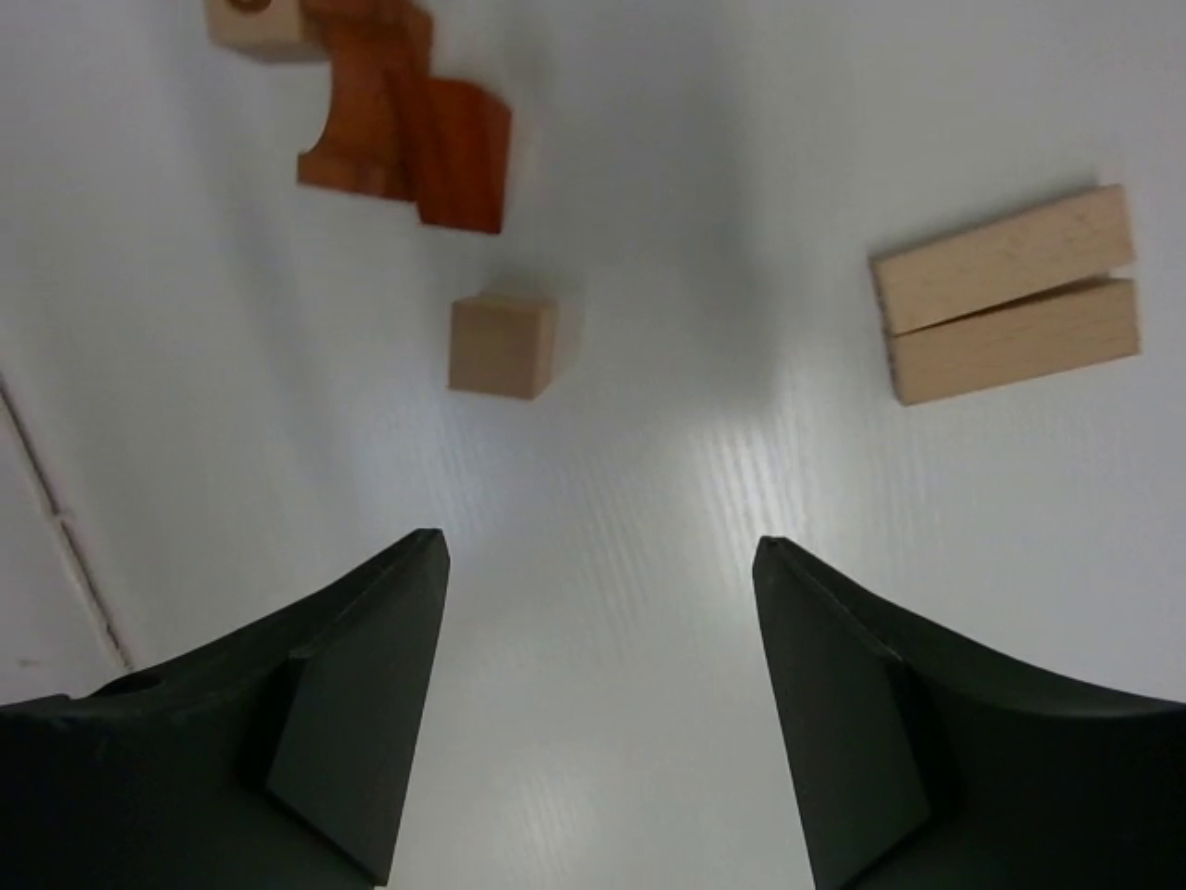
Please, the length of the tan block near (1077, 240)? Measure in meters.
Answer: 0.076 meters
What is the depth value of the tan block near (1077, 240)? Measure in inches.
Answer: 8.7 inches
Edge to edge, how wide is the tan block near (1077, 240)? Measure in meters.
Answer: 0.024 meters
